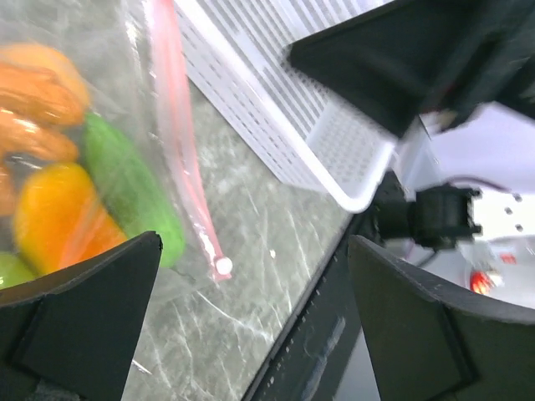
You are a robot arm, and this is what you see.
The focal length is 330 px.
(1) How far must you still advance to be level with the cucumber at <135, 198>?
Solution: 8.1 centimeters
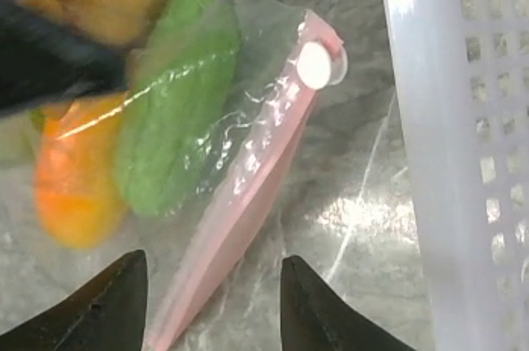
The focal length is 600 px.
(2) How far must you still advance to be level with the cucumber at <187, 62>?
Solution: 13.0 centimeters
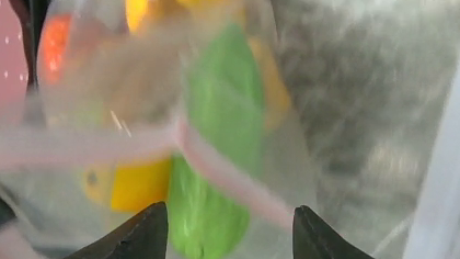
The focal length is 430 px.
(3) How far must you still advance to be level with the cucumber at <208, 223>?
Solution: 3.8 centimeters
